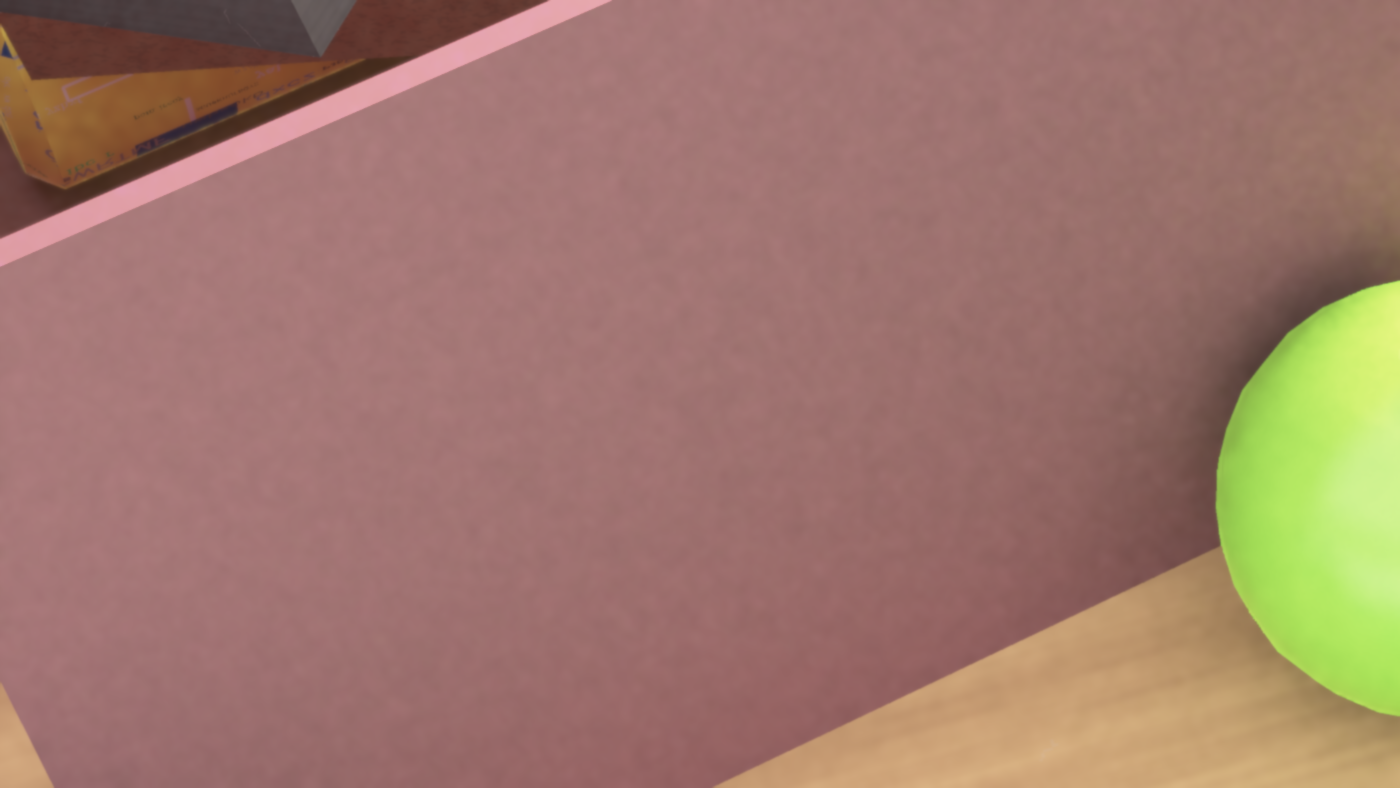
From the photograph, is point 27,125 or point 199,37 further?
point 27,125

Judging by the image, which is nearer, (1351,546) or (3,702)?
(1351,546)

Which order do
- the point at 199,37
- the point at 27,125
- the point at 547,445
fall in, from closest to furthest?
1. the point at 547,445
2. the point at 199,37
3. the point at 27,125

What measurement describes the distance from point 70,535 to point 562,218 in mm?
87

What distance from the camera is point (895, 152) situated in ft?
1.879

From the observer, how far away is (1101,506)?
2.113ft

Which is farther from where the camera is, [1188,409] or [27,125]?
[27,125]

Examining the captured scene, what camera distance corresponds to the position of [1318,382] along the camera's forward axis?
59.8 centimetres

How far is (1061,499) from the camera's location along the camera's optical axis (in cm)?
63.9

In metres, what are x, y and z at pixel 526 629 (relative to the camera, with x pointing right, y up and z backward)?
(-0.028, -0.038, -0.604)

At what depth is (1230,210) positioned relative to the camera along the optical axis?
2.006 ft

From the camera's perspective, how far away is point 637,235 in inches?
22.10

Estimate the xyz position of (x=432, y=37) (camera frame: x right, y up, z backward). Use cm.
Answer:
(-5.1, 6.8, -71.5)

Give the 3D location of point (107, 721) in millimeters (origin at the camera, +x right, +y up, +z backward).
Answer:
(-92, -51, -579)

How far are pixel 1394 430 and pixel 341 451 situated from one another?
0.541ft

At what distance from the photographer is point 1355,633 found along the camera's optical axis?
0.593 metres

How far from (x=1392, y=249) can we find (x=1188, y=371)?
4.1 centimetres

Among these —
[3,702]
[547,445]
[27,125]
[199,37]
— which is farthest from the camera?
[27,125]

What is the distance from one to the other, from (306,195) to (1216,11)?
149mm

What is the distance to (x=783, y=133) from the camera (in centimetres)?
56.1

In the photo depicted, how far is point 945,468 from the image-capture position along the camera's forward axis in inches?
24.48

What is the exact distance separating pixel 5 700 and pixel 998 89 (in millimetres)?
237

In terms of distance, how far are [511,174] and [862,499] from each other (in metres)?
0.104
